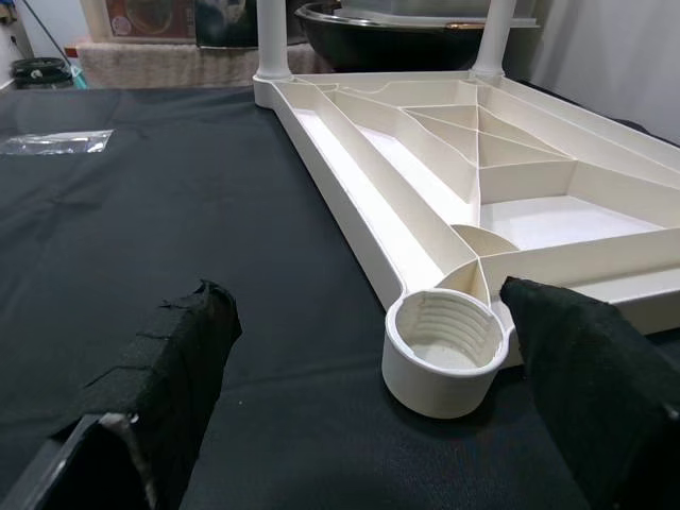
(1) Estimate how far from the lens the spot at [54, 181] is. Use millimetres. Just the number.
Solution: 371
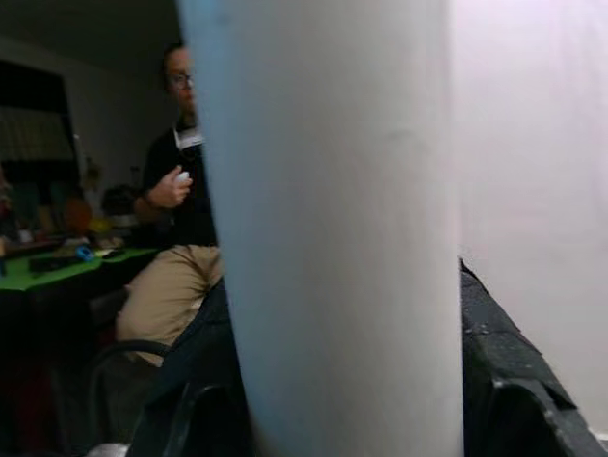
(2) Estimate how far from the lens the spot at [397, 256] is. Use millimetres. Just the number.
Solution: 54
